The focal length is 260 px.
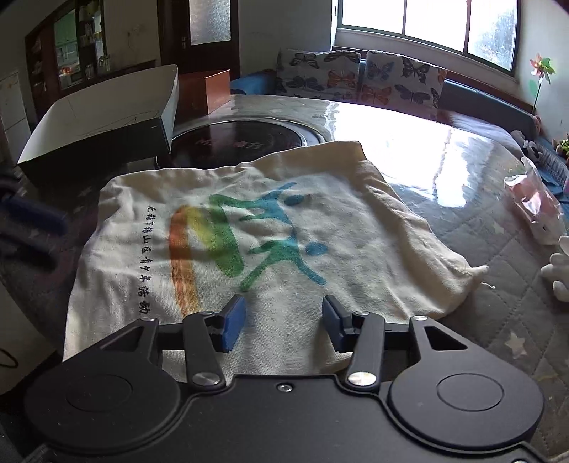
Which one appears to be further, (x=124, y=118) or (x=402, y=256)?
(x=124, y=118)

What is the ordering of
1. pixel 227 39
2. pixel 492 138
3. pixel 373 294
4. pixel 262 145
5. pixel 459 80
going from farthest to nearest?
pixel 227 39 > pixel 459 80 > pixel 492 138 > pixel 262 145 > pixel 373 294

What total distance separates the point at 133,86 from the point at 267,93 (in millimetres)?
1482

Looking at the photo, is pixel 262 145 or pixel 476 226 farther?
pixel 262 145

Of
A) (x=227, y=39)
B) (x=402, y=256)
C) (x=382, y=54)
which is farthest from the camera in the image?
(x=227, y=39)

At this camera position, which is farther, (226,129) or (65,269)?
(226,129)

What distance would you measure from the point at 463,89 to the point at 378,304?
7.279ft

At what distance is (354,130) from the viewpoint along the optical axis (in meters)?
0.439

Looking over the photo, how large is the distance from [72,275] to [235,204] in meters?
0.175

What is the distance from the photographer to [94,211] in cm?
25.7

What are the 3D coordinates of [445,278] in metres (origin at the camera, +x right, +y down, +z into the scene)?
(0.121, 0.032, 0.170)

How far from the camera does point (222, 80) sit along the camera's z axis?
541 millimetres

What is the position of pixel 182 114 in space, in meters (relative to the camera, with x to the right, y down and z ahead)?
(-0.223, -0.269, 0.513)

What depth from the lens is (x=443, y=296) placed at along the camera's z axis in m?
0.163

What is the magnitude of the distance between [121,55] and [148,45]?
0.399 meters

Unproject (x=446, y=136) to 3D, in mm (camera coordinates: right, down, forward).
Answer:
(347, -212, 463)

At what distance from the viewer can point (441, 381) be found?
4.8cm

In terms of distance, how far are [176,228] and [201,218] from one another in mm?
25

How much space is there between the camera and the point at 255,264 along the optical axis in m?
0.196

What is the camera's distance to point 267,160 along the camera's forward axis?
0.301 metres

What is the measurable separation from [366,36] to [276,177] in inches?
103.76

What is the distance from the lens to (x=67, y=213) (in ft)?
0.837

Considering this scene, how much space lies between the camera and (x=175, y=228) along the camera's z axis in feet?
0.726
